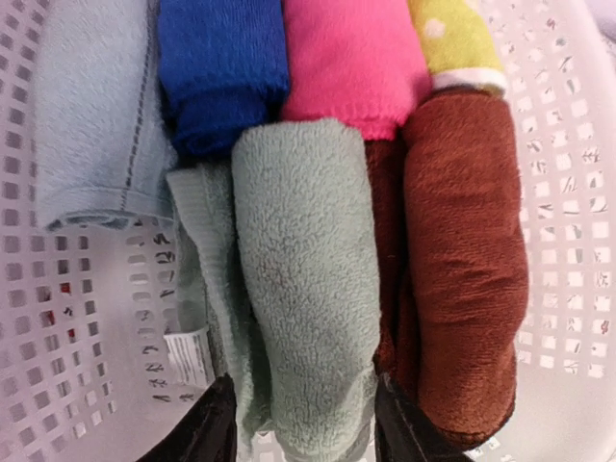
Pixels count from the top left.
Would it be wrong to say the dark red-brown towel at pixel (x=467, y=260) is in the right half of the picture?
[A] yes
[B] no
[B] no
Would cropping away the right half of this picture keep the part of the basket at pixel (x=90, y=392) in view?
[A] yes
[B] no
[A] yes
Which way, right or left, is the correct direction to pan the camera to centre the dark red-brown towel at pixel (x=467, y=260)?
[A] right
[B] left
[A] right
